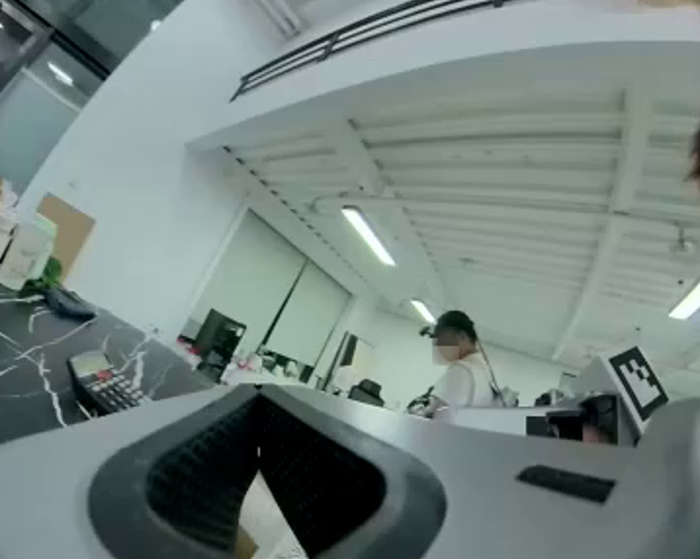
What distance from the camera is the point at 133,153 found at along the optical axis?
2407 millimetres

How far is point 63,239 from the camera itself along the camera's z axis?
6.609 feet

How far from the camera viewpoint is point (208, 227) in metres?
3.347

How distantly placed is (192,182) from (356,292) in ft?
12.716

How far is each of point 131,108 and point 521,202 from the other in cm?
393.1

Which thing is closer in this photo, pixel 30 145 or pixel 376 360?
pixel 30 145

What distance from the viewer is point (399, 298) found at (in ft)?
19.719

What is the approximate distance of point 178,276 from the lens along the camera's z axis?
3172 millimetres

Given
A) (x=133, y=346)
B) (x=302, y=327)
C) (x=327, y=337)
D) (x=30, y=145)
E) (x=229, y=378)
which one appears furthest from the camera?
(x=327, y=337)

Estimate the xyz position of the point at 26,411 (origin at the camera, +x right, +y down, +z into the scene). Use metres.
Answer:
(-0.353, 0.176, 0.199)

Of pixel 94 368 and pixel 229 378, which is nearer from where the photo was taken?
pixel 94 368

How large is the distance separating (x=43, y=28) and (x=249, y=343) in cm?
522.6

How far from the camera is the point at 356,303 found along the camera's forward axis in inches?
246.41

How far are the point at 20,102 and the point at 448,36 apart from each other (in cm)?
395.8

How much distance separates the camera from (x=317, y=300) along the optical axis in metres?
5.584

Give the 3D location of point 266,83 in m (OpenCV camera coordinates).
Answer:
(-0.835, -2.258, 2.845)

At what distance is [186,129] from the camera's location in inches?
110.86

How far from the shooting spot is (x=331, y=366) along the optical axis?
20.403ft

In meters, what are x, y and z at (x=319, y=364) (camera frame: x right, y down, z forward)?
(-0.565, 1.734, 6.002)

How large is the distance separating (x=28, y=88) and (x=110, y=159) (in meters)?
1.324

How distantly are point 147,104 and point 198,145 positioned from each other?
2.534ft

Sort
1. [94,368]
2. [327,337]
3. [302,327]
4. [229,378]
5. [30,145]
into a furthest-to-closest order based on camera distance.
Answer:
[327,337], [302,327], [229,378], [30,145], [94,368]

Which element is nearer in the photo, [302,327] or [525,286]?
[525,286]
